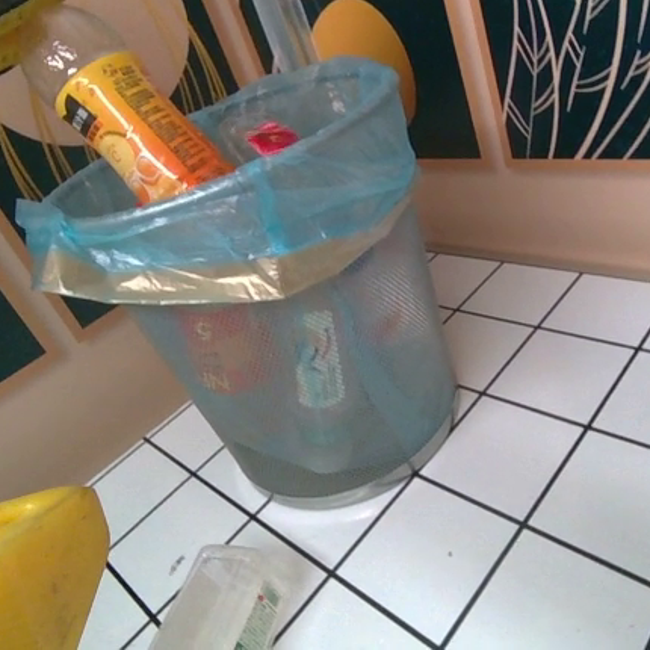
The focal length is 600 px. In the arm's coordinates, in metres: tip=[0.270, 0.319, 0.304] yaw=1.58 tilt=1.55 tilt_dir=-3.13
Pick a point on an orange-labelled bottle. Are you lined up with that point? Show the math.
Orange-labelled bottle: pixel (141, 136)
Where the gripper would land, going straight down: below the picture
Offset right in the picture ≈ -0.144 m
Offset up in the picture ≈ 0.297 m
Picture right, in the arm's axes = (cos(yaw), sin(yaw)) = (cos(1.58), sin(1.58)) = (-0.009, 1.000)
Picture up, in the arm's axes = (-sin(yaw), cos(yaw)) = (-1.000, -0.009)
Move = offset right · picture right + offset up · picture up = -0.144 · (-0.009, 1.000) + 0.297 · (-1.000, -0.009) = (-0.296, -0.147) m
Target = tip + move = (0.270, 0.319) + (-0.296, -0.147) = (-0.026, 0.172) m
Length of the move = √((-0.296)² + (-0.147)²) = 0.330 m
Lined up (within 0.02 m)? 0.330 ≥ 0.02, so no
